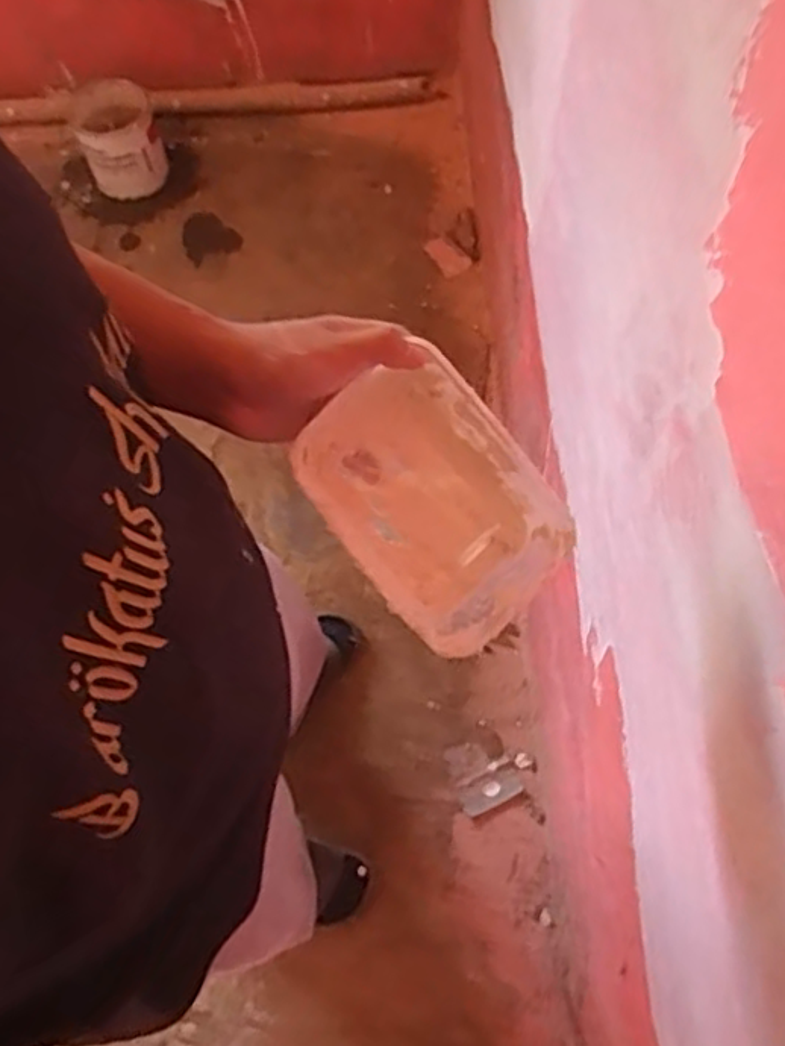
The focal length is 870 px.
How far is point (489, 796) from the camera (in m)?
1.43
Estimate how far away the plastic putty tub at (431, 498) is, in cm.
55.9
